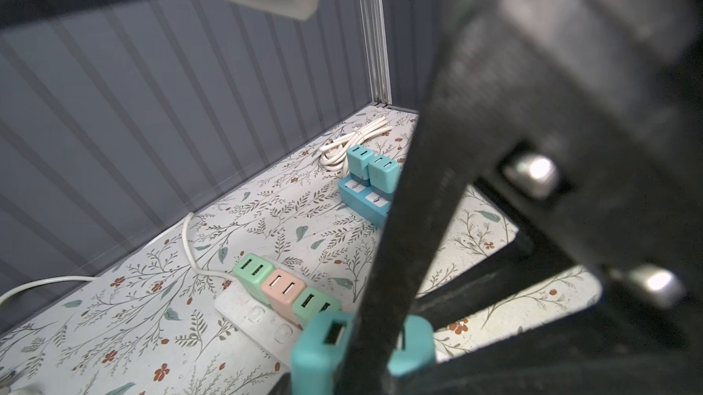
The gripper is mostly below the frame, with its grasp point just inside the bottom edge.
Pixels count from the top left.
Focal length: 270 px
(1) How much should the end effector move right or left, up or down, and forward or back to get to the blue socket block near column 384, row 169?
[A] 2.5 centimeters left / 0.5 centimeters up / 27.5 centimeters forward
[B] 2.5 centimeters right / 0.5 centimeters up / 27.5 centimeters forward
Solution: B
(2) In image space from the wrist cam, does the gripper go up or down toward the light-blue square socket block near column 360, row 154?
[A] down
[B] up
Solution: B
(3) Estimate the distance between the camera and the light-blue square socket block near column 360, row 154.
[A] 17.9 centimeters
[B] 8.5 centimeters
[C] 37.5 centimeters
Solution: C
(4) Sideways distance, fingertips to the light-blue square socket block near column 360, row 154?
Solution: 0.5 centimeters left
